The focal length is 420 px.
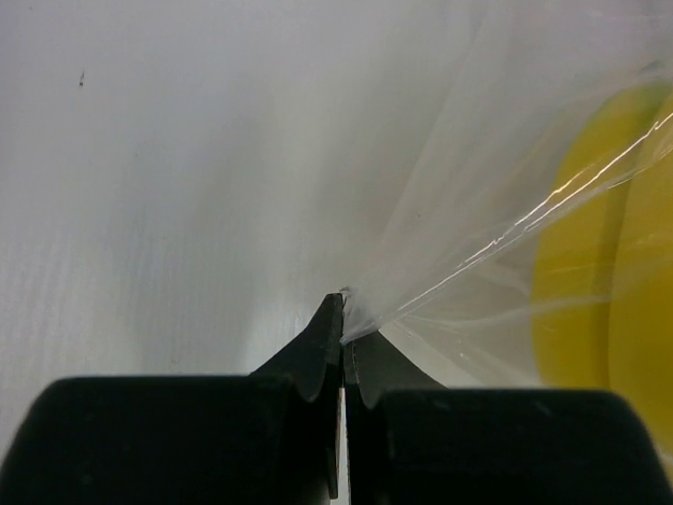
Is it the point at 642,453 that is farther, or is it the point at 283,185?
the point at 283,185

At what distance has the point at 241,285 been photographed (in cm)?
17.9

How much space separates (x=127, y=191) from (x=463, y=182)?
0.523 feet

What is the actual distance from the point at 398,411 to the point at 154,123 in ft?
0.549

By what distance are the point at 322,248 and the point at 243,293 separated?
4.1 centimetres

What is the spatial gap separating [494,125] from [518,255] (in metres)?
0.073

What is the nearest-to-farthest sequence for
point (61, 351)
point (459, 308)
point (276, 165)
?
point (61, 351)
point (276, 165)
point (459, 308)

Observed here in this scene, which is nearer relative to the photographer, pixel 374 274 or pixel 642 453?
pixel 642 453

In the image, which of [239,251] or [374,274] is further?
[374,274]

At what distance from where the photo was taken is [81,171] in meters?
0.157

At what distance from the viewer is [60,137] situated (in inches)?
6.09

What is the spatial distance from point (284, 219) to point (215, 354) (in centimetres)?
6.4

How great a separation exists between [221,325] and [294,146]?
0.084 m

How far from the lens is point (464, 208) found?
21.9 cm

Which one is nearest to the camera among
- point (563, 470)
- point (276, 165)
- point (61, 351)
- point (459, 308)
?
point (563, 470)

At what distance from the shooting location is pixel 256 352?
0.594ft

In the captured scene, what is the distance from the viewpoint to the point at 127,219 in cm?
16.3

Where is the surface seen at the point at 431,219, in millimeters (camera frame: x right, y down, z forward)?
(48, -17, 214)

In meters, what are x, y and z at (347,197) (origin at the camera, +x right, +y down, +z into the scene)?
(0.005, -0.026, 0.198)

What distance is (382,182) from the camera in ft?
0.673

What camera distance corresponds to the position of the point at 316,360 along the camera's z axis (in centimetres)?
8.9

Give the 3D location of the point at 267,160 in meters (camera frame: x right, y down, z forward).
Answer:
(-0.030, -0.040, 0.184)

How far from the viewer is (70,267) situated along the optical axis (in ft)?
0.510
